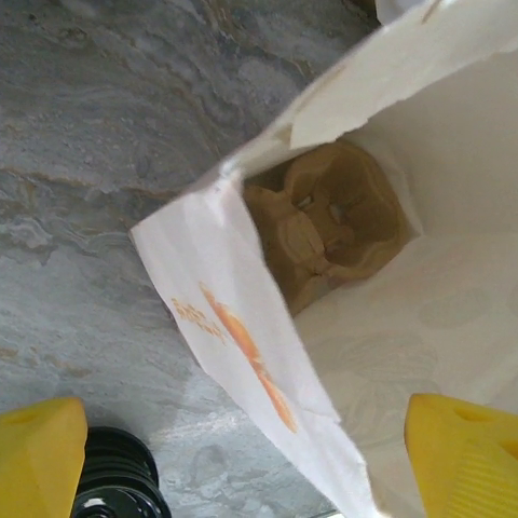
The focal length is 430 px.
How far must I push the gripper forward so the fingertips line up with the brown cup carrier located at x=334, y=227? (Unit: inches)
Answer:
approximately 11.2 in
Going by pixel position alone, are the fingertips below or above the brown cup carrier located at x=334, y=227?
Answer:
below
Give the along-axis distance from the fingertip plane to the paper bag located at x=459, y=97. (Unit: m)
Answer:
approximately 0.207 m
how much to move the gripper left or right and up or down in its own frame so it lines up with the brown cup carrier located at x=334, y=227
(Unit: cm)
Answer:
8.1 cm right, 6.5 cm down
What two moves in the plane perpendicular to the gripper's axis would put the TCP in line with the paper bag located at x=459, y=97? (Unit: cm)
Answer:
13.2 cm right, 5.0 cm up
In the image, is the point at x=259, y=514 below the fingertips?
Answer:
yes
